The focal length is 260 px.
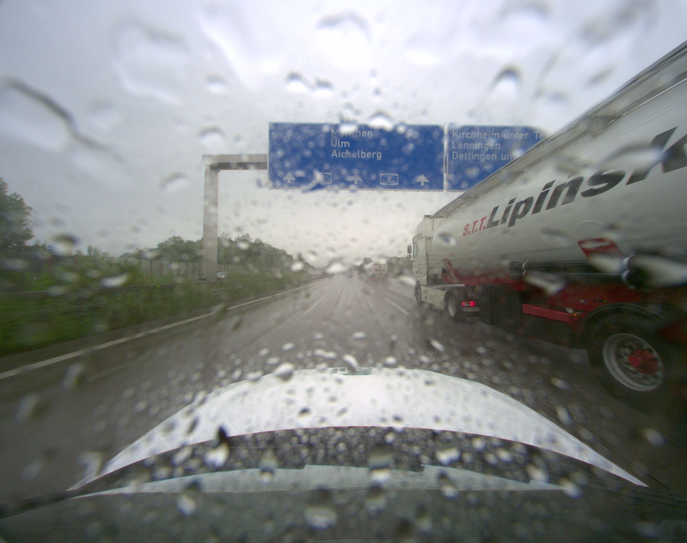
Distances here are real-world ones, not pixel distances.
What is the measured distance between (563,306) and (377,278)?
32235 mm

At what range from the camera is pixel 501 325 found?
5.17m

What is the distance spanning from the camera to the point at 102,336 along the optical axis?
6.38 meters

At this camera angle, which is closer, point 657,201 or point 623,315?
point 657,201

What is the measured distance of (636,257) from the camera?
2.77 m

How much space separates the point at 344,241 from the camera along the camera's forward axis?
1504 cm

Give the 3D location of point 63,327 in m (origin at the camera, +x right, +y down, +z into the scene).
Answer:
(-6.36, 1.26, 5.73)

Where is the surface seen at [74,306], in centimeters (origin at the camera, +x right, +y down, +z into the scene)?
(-664, 88, 623)

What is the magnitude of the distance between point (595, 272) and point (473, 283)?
4.16 metres

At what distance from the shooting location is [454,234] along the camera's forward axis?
7.47 meters

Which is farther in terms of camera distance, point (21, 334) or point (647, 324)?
point (21, 334)

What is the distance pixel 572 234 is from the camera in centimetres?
359

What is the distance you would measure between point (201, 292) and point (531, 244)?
12172 mm

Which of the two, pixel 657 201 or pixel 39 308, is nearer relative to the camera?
pixel 657 201

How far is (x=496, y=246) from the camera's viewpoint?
17.9 ft

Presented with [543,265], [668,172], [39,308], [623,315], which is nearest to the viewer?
[668,172]

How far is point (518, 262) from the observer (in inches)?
196

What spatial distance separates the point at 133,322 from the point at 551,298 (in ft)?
33.5

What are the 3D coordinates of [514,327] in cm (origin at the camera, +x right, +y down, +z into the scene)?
(389, 132, 602)

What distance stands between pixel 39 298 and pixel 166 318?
11.4 ft

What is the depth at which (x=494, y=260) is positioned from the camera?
5793mm

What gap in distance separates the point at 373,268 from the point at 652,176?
33483 mm

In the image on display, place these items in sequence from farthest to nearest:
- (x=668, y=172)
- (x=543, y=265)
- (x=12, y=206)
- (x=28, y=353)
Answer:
(x=12, y=206)
(x=28, y=353)
(x=543, y=265)
(x=668, y=172)
